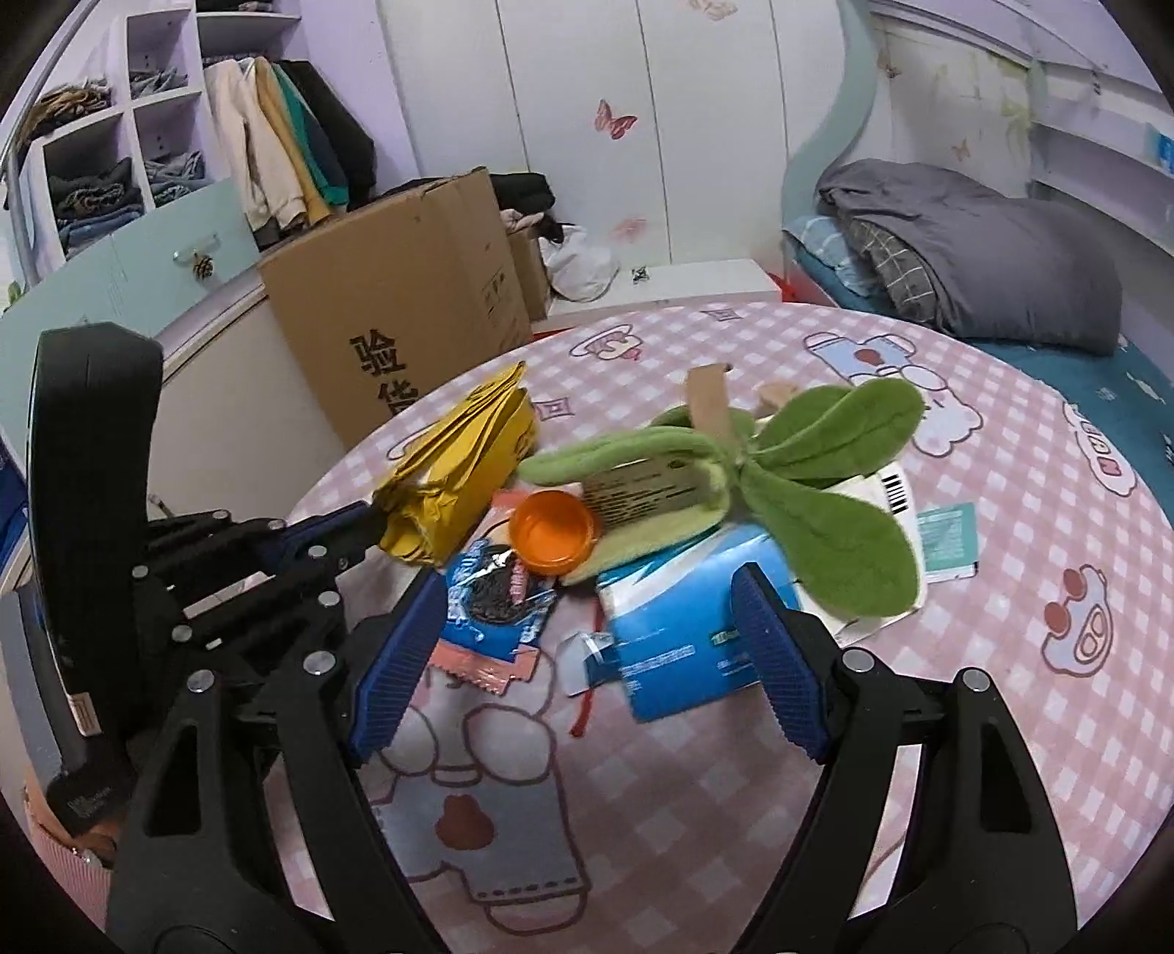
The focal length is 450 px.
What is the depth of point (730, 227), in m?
1.238
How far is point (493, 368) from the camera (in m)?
0.320
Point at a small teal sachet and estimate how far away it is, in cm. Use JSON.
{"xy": [949, 545], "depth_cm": 13.5}
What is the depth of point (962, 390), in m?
0.210
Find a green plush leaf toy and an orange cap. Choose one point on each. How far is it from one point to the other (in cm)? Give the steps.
Green plush leaf toy: pixel (793, 470), depth ≈ 12.8 cm
Orange cap: pixel (552, 530), depth ≈ 15.8 cm
Difference in the image plane ≈ 7.8 cm
Depth difference = 15.8 - 12.8 = 3.0 cm
Straight-line distance = √(difference in the image plane² + depth difference²) = √(7.8² + 3.0²) = 8.4 cm
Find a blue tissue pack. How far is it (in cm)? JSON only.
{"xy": [683, 624], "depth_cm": 12.5}
